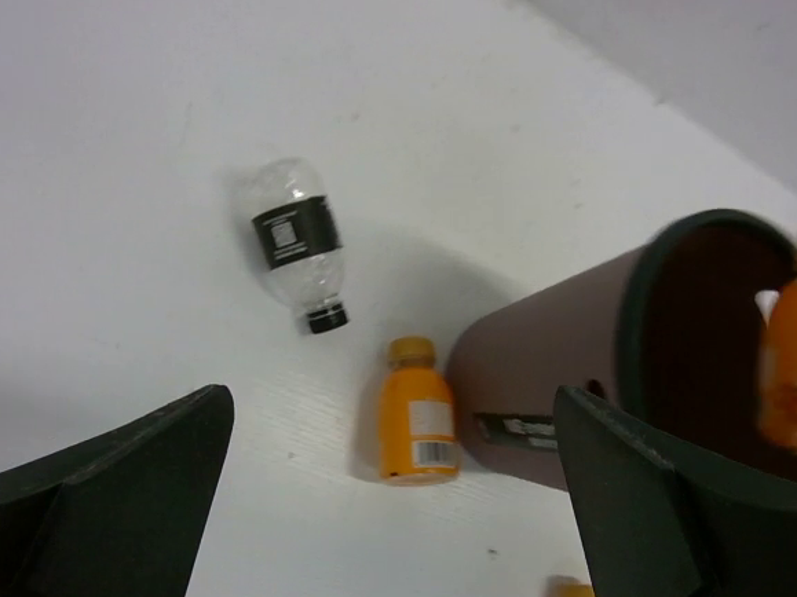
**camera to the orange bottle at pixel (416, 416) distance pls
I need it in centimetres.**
Around 41.0cm.

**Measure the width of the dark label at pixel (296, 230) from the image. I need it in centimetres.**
Around 5.6cm.

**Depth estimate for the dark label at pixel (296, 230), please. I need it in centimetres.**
Around 39.5cm.

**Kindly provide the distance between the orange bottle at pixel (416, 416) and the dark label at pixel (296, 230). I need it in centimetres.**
Around 16.5cm.

